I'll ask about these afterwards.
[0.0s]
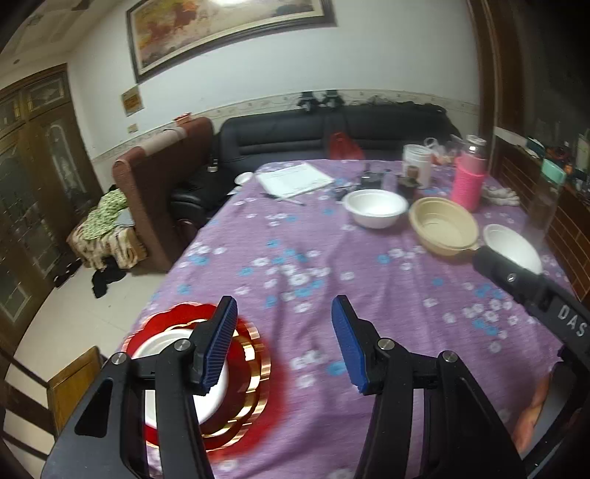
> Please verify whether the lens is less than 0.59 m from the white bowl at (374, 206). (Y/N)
Y
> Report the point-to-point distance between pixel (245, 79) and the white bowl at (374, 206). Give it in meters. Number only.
1.645
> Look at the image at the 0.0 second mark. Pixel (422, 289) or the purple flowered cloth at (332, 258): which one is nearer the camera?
pixel (422, 289)
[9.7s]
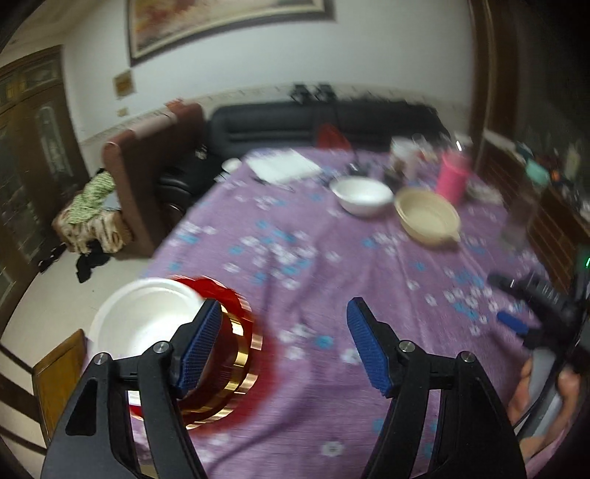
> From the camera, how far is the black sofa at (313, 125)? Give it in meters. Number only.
1.402
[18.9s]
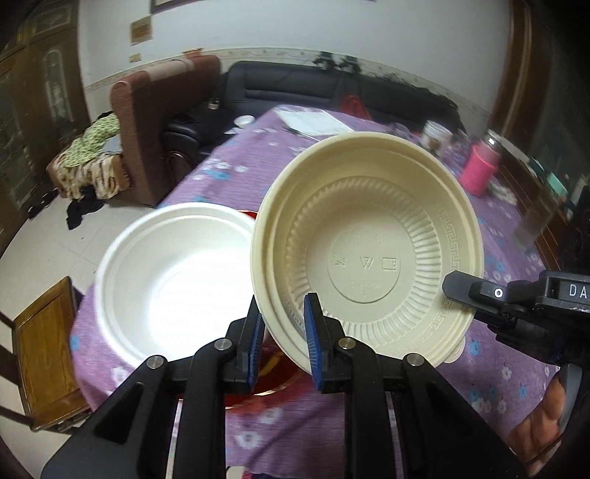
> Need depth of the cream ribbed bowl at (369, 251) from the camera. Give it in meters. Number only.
0.149
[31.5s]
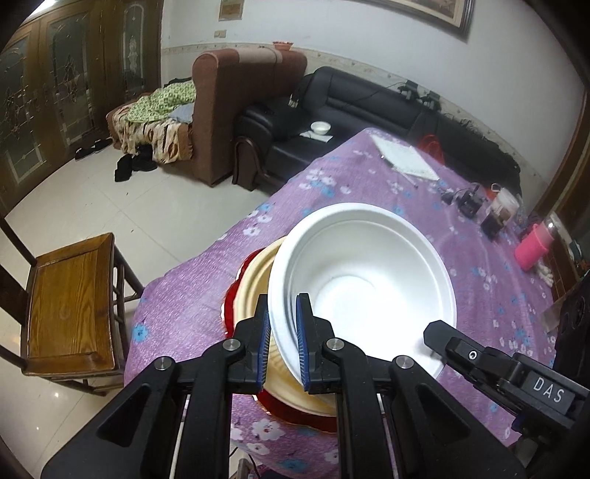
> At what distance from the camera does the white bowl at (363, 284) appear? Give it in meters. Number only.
0.164
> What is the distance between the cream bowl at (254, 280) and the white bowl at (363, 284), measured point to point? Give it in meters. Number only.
0.082
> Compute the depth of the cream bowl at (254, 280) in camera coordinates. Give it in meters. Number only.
0.153
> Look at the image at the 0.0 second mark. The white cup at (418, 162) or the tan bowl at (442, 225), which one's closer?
tan bowl
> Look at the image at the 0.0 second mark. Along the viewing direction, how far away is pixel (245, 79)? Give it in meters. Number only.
1.459
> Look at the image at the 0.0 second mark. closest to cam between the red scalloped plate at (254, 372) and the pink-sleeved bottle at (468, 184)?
red scalloped plate
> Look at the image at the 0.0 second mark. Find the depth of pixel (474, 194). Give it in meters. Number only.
0.385
